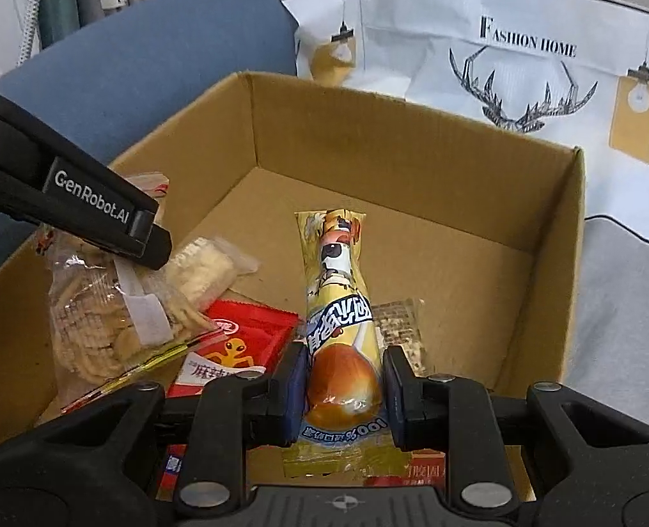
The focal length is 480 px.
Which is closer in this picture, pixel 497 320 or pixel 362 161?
pixel 497 320

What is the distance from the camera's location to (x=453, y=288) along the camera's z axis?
337 mm

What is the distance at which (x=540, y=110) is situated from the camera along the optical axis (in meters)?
0.514

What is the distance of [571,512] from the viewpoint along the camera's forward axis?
0.050 meters

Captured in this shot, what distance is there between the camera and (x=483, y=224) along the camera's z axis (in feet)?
1.179

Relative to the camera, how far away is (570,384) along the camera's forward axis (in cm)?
30.2

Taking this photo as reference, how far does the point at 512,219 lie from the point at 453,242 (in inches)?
2.01

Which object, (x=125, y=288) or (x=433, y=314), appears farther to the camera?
(x=433, y=314)

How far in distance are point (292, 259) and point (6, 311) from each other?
20.9cm

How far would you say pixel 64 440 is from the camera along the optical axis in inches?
2.89

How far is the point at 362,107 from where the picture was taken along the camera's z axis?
0.345 metres

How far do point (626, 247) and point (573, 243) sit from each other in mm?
214

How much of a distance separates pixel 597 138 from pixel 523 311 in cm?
30.9

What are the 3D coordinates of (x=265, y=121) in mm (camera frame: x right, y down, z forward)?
(-52, -122, 398)

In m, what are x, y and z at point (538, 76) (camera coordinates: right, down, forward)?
(0.260, -0.227, 0.510)

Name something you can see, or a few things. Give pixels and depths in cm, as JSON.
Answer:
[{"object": "red packet", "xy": [236, 346], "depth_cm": 29.8}, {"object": "pale bar", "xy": [207, 266], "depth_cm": 32.3}, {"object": "yellow snack packet", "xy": [339, 320], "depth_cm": 14.1}, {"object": "open cardboard box", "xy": [543, 212], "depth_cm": 32.3}]

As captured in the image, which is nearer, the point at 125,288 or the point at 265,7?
the point at 125,288

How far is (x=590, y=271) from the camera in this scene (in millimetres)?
370
